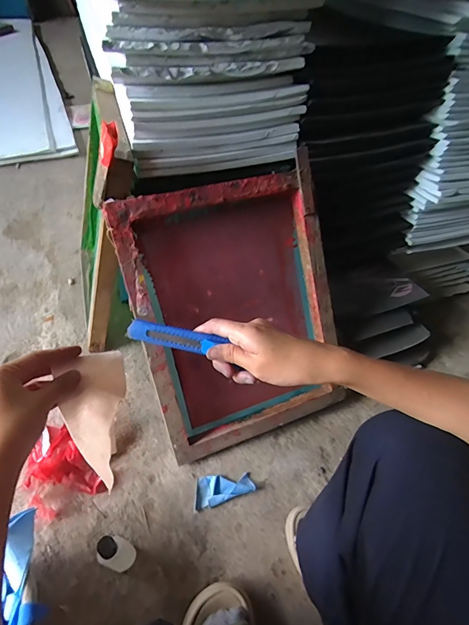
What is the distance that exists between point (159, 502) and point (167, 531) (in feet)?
0.16

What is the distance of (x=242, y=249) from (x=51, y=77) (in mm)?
1970

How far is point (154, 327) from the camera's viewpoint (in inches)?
14.02

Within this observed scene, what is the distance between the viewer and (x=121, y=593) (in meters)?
0.55

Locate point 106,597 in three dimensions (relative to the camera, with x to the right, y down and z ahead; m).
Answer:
(-0.192, 0.428, 0.543)

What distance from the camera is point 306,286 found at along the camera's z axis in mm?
712

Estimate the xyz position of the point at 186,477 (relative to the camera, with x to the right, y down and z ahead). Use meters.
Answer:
(-0.088, 0.302, 0.664)

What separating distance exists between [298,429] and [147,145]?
0.59 meters

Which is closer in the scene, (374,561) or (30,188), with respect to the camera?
(374,561)

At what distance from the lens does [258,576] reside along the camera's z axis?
1.867ft

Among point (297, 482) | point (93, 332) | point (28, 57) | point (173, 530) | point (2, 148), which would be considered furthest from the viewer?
point (28, 57)

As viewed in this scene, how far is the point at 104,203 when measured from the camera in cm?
55.3

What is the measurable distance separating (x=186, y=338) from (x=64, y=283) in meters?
0.74

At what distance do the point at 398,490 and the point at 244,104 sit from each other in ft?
1.89

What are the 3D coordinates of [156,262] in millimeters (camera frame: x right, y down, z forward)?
(-132, -84, 615)

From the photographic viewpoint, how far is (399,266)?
91.8 cm

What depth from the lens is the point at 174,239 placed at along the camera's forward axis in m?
0.62

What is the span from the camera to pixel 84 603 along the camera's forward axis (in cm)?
53.7

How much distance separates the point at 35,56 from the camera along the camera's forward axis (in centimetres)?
214.4

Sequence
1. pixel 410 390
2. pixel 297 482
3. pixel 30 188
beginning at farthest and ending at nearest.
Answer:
pixel 30 188 → pixel 297 482 → pixel 410 390

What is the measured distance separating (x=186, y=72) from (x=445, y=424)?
549 millimetres

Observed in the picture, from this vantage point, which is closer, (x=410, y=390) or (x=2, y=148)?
(x=410, y=390)

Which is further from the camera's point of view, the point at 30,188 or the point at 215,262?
the point at 30,188
